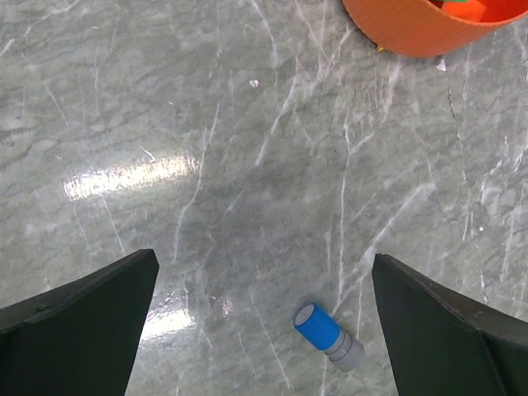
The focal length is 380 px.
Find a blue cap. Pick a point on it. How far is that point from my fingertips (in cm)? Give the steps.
Where the fingertips would meet: pixel (263, 260), depth ≈ 14.9 cm
Blue cap: pixel (315, 325), depth ≈ 30.9 cm
Ahead = object depth - fingertip depth = 30.9 - 14.9 = 16.0 cm
Right of the fingertips ≈ 3.6 cm
Down from the fingertips ≈ 7.2 cm
Total distance = √(ahead² + right² + down²) = √(16.0² + 3.6² + 7.2²) = 17.9 cm
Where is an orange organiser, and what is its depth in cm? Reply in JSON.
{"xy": [391, 13], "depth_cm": 26.6}
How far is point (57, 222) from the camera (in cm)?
28.5
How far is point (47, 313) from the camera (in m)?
0.084
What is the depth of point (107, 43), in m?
0.284
